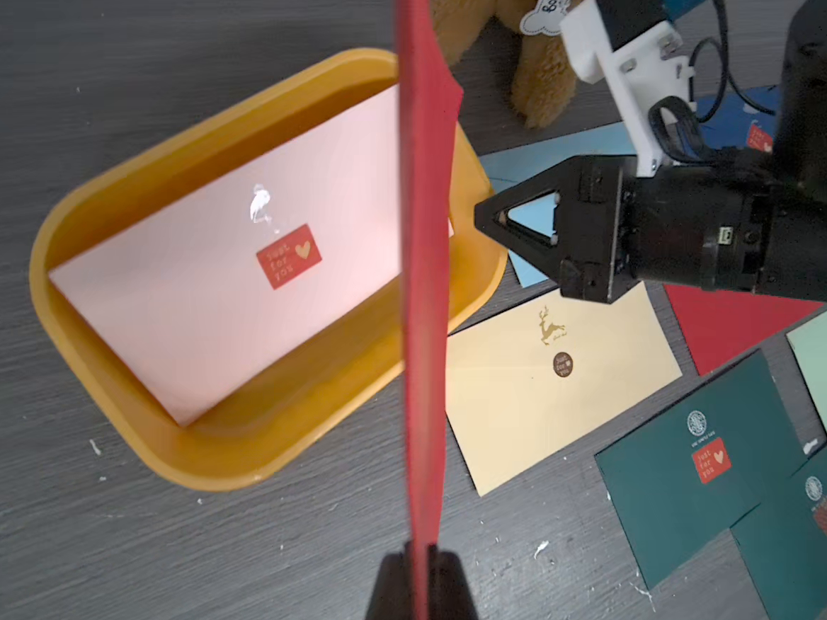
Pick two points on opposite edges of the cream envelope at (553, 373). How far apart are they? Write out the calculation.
Physical size ≈ 10.9 cm
Opposite edges: (523, 304), (581, 435)
Apparent size = sqrt((581 - 523)^2 + (435 - 304)^2) = 143 px
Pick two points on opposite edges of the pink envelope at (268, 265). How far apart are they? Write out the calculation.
Physical size ≈ 10.2 cm
Opposite edges: (220, 178), (309, 337)
Apparent size = sqrt((309 - 220)^2 + (337 - 178)^2) = 182 px
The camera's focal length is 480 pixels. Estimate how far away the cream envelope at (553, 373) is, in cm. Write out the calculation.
Distance from the camera = focal length * physical size / apparent size = 480 * 10.9 / 143 = 36.6 cm
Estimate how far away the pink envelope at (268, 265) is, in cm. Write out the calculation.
Distance from the camera = focal length * physical size / apparent size = 480 * 10.2 / 182 = 26.9 cm
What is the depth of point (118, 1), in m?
0.331
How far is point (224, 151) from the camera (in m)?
0.273
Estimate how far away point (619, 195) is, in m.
0.219
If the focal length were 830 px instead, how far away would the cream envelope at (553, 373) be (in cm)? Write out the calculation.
Distance from the camera = focal length * physical size / apparent size = 830 * 10.9 / 143 = 63.3 cm
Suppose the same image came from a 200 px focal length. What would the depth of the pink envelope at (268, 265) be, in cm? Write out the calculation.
Distance from the camera = focal length * physical size / apparent size = 200 * 10.2 / 182 = 11.2 cm
